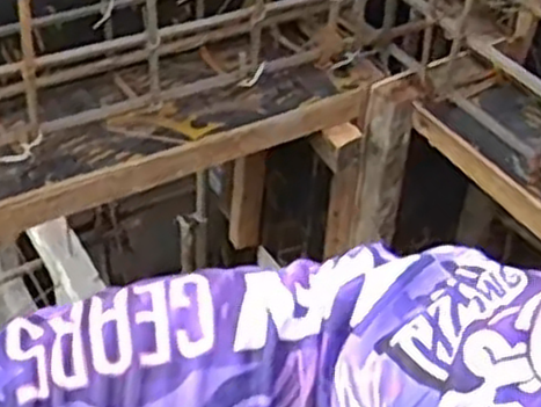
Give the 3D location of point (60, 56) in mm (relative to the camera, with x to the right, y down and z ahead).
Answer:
(-280, -196, 1136)

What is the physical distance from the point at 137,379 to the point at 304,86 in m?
0.984

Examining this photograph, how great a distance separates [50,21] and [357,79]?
1.479 feet

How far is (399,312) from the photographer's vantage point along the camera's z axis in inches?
11.60

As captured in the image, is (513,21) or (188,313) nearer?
(188,313)

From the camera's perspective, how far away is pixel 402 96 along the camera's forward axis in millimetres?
1243

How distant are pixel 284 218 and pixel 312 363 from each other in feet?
5.050

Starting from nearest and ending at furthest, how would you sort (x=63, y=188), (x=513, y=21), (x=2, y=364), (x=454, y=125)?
(x=2, y=364), (x=63, y=188), (x=454, y=125), (x=513, y=21)

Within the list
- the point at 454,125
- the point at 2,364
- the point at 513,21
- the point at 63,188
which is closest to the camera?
the point at 2,364

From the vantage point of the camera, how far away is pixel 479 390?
244mm

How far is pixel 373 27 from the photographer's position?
130.2 centimetres

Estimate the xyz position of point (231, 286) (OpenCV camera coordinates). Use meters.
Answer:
(-0.014, 0.030, 0.316)

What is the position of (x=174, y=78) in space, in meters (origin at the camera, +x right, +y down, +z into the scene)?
(-0.144, -0.188, 1.282)

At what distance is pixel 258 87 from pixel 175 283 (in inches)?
35.89

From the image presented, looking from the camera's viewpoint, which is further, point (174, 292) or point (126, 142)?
point (126, 142)

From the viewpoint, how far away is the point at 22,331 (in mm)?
305

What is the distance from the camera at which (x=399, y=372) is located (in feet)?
0.894

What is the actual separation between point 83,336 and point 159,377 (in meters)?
0.030

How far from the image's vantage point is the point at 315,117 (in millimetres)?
1215

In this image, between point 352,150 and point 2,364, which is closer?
point 2,364

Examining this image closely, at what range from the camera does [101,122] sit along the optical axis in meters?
1.133

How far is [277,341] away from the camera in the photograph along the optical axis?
29.9 centimetres

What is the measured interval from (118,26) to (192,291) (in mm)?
932
